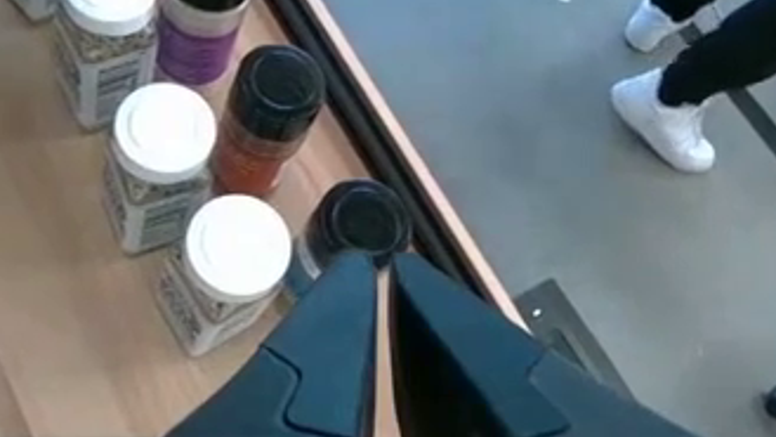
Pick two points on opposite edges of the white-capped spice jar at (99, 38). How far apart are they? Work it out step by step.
Real size ≈ 5.2 cm
Edge pixels: (52, 37), (154, 40)
Size in the image = √((154 − 52)² + (40 − 37)²) = 102 px
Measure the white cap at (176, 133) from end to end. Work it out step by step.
Real size ≈ 4.4 cm
Edge pixels: (114, 133), (215, 133)
Size in the image = 215 − 114 = 101 px
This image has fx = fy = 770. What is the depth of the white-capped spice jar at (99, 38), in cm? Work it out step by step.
Depth = focal length × real size / size in the image = 770 × 5.2 / 102 = 39.3 cm
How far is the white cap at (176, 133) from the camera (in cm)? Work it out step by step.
Depth = focal length × real size / size in the image = 770 × 4.4 / 101 = 33.5 cm
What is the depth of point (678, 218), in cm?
160.0
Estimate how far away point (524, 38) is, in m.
1.73
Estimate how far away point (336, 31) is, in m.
0.57
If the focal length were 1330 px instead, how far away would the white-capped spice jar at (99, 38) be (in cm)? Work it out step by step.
Depth = focal length × real size / size in the image = 1330 × 5.2 / 102 = 67.8 cm
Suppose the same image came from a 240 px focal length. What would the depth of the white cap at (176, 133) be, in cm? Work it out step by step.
Depth = focal length × real size / size in the image = 240 × 4.4 / 101 = 10.5 cm
